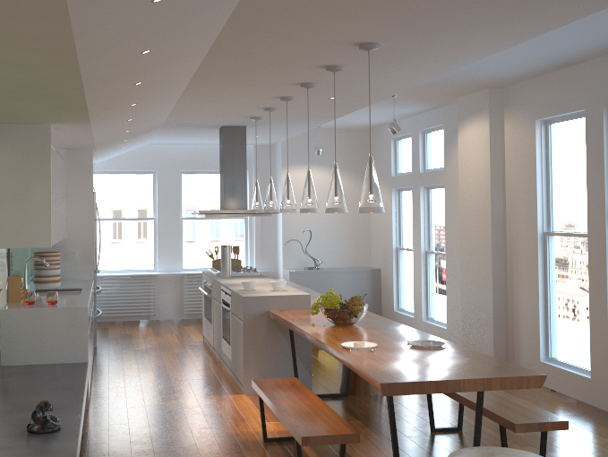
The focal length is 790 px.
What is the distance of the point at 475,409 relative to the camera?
450 cm

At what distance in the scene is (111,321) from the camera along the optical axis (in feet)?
36.9

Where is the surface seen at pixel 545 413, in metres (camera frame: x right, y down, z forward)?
(1.37, 1.05, 4.69)

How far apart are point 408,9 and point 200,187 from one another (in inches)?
318

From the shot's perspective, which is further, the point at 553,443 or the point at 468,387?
the point at 553,443

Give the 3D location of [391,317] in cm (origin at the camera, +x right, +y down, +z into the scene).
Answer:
(117, 119, 1083)

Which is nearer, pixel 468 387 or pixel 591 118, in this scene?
pixel 468 387

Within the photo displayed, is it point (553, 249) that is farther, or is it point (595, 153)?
point (553, 249)

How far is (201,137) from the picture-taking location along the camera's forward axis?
10291 millimetres

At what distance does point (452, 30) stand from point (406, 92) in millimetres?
3577

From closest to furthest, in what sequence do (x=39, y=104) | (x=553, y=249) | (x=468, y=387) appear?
(x=468, y=387), (x=39, y=104), (x=553, y=249)

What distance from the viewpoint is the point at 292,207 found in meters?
6.73

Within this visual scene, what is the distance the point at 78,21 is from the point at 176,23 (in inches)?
29.9

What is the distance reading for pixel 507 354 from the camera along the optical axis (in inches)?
307

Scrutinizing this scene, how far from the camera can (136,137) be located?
30.0ft

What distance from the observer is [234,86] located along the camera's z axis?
20.0ft

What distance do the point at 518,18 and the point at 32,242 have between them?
13.1ft

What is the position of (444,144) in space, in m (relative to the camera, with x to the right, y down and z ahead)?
(1.57, -0.95, 9.05)

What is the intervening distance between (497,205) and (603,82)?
1845mm

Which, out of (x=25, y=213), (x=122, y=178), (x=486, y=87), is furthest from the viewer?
(x=122, y=178)

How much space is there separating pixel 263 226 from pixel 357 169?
62.9 inches

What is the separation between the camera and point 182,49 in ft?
14.2

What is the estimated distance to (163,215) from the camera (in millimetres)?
11396
